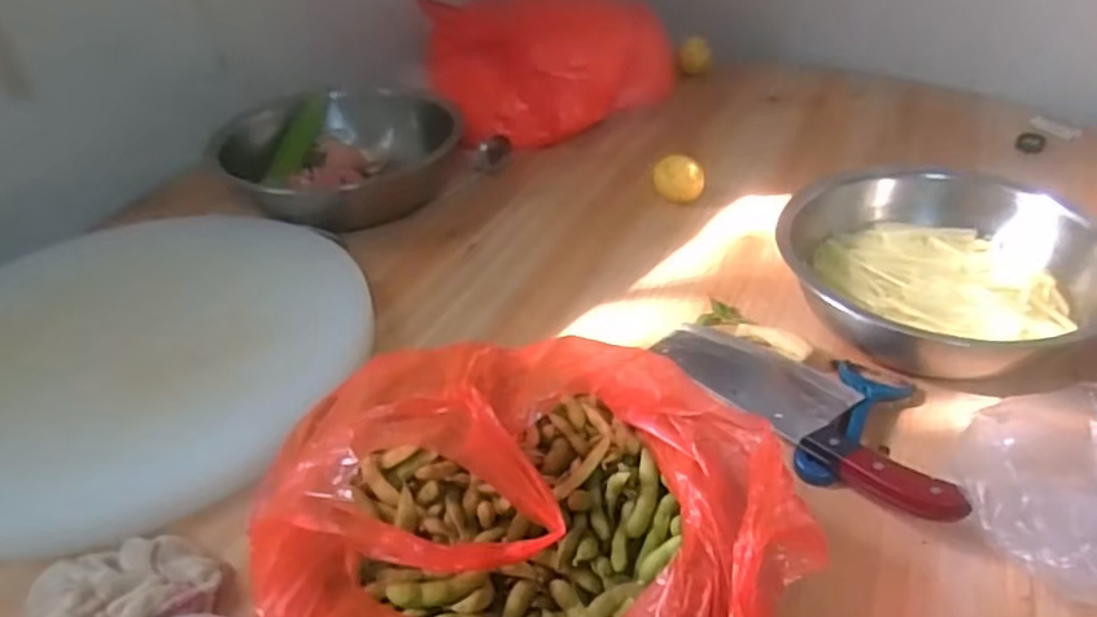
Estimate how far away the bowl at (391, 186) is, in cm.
85.4
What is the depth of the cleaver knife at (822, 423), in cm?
57.2
